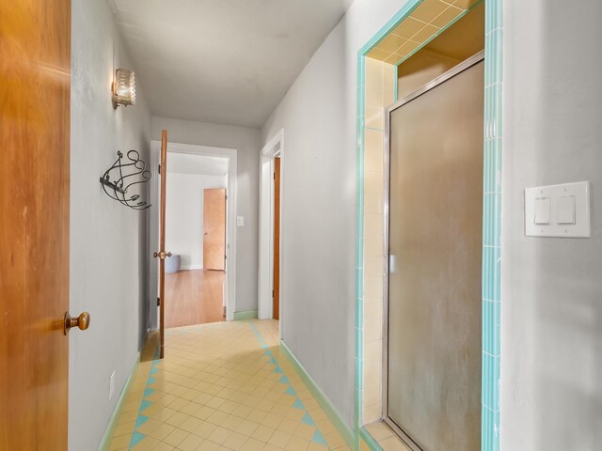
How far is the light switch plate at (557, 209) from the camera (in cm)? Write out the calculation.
Opposite edges: (524, 210), (590, 210)
Physical size: about 16.0 cm
Apparent size = 590 - 524 = 66 px
Focal length: about 290 px
Distance from the camera = focal length * physical size / apparent size = 290 * 16.0 / 66 = 70.3 cm
